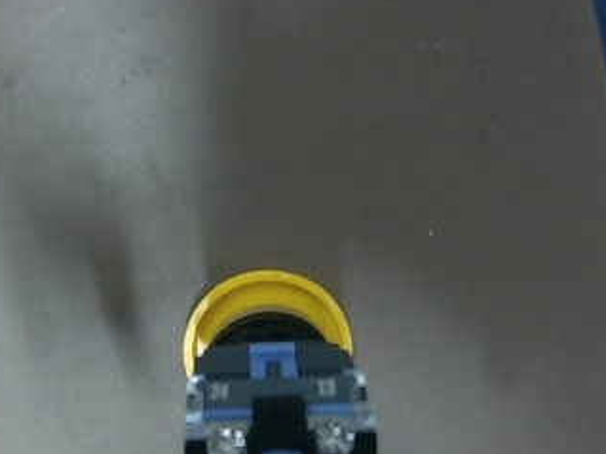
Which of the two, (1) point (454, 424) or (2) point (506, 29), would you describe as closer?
(2) point (506, 29)

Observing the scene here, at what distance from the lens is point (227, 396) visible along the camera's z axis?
15.2 cm

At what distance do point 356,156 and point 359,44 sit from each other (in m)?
0.03

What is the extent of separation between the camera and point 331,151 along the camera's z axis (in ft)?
0.66

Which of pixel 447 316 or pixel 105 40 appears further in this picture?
pixel 447 316

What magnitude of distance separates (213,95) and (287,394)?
0.244ft

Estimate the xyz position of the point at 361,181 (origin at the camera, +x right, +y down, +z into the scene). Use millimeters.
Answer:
(13, -10, 202)

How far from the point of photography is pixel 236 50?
19.3 cm

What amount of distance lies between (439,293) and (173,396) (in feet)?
0.23

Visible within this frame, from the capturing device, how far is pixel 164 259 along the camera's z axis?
204 mm

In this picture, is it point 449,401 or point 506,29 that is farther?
point 449,401

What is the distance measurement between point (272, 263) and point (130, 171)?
0.04 m

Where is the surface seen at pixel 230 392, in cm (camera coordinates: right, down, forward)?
(-1.3, 2.9, 15.3)

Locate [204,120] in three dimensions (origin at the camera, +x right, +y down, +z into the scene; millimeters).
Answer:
(-22, -24, 196)

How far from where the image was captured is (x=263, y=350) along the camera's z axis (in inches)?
6.62

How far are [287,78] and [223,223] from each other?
0.04 meters

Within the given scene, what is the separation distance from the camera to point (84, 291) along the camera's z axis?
20.4cm

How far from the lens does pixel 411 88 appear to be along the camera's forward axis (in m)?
0.20

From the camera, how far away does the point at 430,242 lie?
20.7 cm

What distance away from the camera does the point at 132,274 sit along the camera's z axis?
20.4cm

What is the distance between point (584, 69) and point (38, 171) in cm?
12.5
